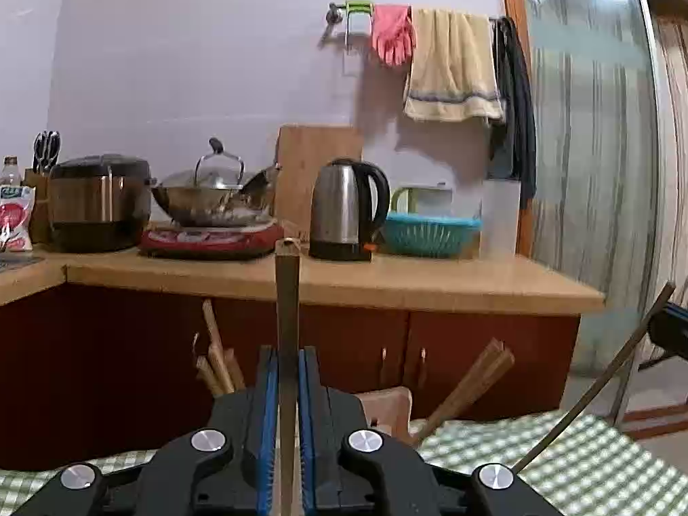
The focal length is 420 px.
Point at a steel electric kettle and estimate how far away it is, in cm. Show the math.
Position in the image: (346, 209)
Edges: (311, 206), (387, 214)
Apparent size = sqrt((387 - 311)**2 + (214 - 206)**2) = 76 px
True size ~ 17.9 cm
Distance from the camera = focal length * true size / apparent size = 420 * 17.9 / 76 = 98.9 cm
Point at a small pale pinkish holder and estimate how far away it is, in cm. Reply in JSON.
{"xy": [387, 405], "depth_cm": 41.9}
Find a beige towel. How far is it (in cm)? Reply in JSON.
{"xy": [451, 66], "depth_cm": 107.7}
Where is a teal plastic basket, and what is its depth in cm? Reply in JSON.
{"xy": [431, 232], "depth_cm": 97.6}
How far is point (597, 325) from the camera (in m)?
1.43
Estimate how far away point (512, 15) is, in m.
1.06
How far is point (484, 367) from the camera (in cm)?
33.9
